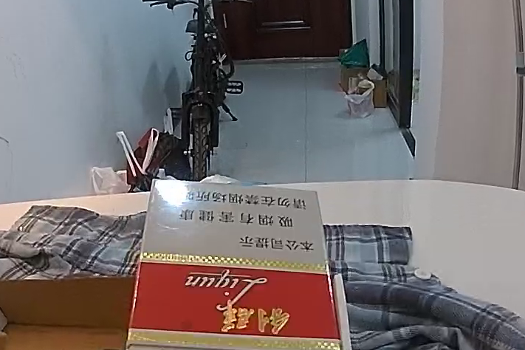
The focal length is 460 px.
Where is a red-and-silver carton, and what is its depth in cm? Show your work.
Pixel: (238, 322)
Edge pixels: (131, 315), (345, 324)
Apparent size = sqrt((345 - 131)^2 + (324 - 315)^2) = 214 px
Real size ≈ 5.7 cm
Distance = focal length * real size / apparent size = 460 * 5.7 / 214 = 12.3 cm
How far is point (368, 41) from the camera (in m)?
2.933
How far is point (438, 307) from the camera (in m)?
0.237
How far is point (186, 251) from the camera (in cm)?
12.9
